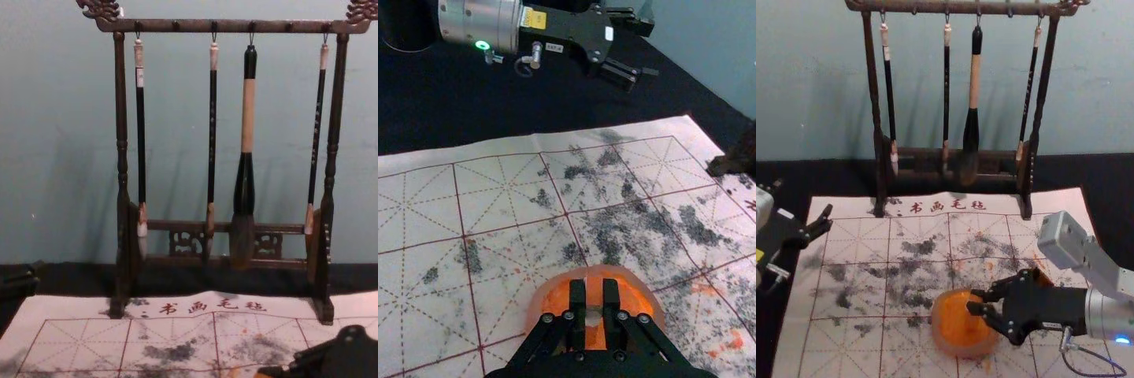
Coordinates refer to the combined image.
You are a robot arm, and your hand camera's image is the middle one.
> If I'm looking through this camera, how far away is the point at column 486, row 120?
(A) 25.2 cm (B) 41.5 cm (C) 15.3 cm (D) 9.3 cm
B
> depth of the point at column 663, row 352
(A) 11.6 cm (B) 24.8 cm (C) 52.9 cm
A
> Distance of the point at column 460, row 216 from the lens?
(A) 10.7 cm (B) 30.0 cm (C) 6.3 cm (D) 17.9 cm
B
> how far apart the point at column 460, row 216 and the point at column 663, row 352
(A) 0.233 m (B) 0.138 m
A
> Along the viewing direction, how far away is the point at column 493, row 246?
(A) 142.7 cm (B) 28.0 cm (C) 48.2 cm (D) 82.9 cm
B
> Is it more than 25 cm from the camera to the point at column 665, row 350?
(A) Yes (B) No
B
